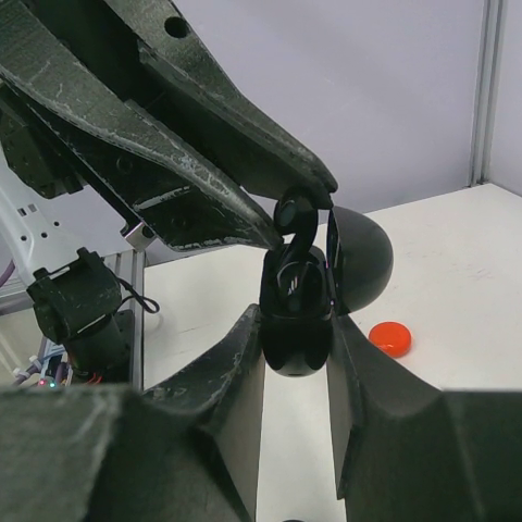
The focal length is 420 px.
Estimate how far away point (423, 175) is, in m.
0.911
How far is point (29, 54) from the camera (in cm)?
13.6
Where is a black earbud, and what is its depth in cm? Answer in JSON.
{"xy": [298, 213], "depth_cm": 12.3}
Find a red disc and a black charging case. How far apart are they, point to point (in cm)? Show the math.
Red disc: pixel (389, 338), depth ≈ 48.5 cm
Black charging case: pixel (296, 337), depth ≈ 11.9 cm
Gap across the image ≈ 12.1 cm
Depth gap = 48.5 - 11.9 = 36.6 cm
Total distance = √(gap across the image² + depth gap²) = √(12.1² + 36.6²) = 38.5 cm
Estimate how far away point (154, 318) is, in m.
0.602
